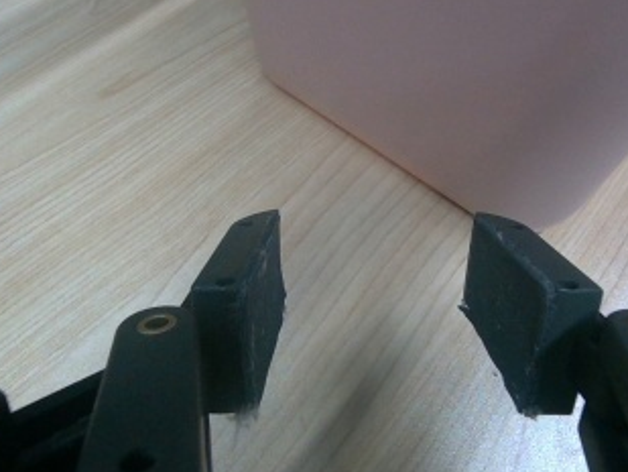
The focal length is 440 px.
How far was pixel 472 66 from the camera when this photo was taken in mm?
111

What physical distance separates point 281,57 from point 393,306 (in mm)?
104

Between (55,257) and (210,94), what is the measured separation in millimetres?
92

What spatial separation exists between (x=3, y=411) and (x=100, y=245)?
0.110 m

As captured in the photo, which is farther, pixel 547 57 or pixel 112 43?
pixel 112 43

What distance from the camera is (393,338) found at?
141 mm

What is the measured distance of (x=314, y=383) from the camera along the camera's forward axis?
0.448 ft

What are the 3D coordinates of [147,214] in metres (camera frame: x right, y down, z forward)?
(-0.063, -0.008, 0.170)

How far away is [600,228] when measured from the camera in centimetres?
15.5

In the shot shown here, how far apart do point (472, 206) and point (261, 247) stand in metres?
0.093

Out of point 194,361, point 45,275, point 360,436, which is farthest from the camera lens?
point 45,275

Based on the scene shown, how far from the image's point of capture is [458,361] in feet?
0.448

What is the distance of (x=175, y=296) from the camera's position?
153 millimetres

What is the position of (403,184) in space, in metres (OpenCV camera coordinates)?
(0.035, -0.020, 0.169)

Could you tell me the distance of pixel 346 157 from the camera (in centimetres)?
17.6

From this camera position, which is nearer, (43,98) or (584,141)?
(584,141)

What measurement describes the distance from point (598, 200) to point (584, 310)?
11.2cm

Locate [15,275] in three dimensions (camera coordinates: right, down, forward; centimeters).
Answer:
(-10.6, 1.4, 16.2)

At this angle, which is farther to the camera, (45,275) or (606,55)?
(45,275)

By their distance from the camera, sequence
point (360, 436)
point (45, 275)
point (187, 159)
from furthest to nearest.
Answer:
point (187, 159) → point (45, 275) → point (360, 436)

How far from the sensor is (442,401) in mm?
131

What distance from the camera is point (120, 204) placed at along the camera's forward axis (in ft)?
0.568

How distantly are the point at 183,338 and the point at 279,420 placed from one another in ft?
0.241
